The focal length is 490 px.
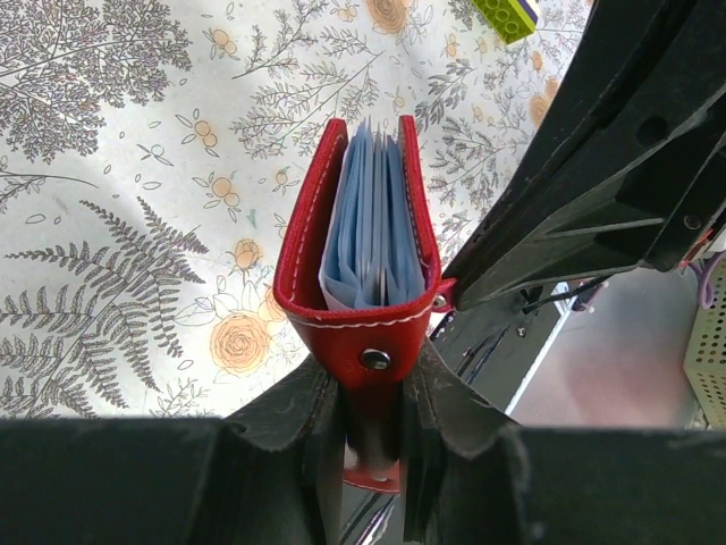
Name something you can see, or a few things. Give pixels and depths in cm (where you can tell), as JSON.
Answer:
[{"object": "holder", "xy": [301, 251], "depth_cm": 10.1}, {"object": "green block", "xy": [506, 15]}]

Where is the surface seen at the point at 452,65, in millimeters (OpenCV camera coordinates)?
(81, -188, 441)

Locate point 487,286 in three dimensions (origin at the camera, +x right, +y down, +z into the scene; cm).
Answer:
(4.3, 0.5, 16.8)

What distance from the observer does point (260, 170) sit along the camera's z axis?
0.33 meters

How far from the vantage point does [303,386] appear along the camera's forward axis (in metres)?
0.09

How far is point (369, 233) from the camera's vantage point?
104 millimetres

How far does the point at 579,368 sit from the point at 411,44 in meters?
0.40

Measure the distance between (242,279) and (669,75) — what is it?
252 millimetres

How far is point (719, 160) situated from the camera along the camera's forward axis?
0.15 m

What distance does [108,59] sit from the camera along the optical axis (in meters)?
0.27

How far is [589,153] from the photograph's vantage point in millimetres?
145

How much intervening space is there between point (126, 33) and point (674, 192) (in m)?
0.29

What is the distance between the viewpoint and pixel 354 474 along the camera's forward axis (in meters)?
0.14

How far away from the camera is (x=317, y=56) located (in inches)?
13.93

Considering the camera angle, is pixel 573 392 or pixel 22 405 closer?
pixel 22 405

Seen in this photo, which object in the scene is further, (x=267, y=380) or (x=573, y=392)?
(x=573, y=392)

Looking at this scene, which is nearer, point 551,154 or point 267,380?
point 551,154

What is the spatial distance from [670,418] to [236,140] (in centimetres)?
74.3
